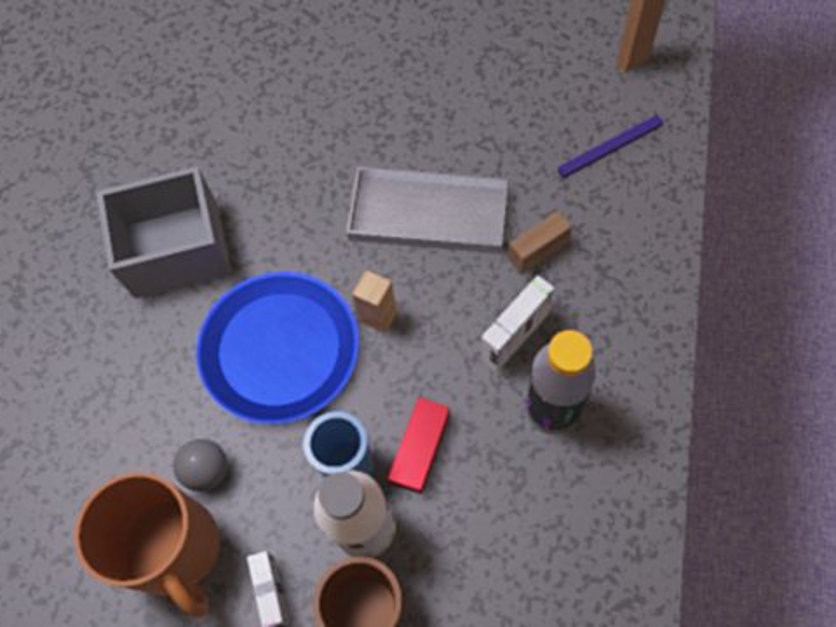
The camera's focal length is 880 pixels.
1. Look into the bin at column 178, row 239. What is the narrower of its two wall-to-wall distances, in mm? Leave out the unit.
69
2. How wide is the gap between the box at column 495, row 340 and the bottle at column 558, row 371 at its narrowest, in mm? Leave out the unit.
34
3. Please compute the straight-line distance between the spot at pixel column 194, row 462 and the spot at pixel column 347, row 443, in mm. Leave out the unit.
125
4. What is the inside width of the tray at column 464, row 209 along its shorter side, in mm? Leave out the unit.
66
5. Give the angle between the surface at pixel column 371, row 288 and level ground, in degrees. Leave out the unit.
0
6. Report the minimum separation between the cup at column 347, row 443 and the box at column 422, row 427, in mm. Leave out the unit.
17
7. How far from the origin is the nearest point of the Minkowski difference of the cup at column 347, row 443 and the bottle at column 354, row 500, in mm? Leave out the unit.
7
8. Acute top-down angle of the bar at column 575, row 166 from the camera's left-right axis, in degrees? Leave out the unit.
30
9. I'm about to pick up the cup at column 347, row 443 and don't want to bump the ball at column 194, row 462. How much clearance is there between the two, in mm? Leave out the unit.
74
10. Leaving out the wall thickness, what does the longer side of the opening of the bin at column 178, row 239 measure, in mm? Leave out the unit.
80
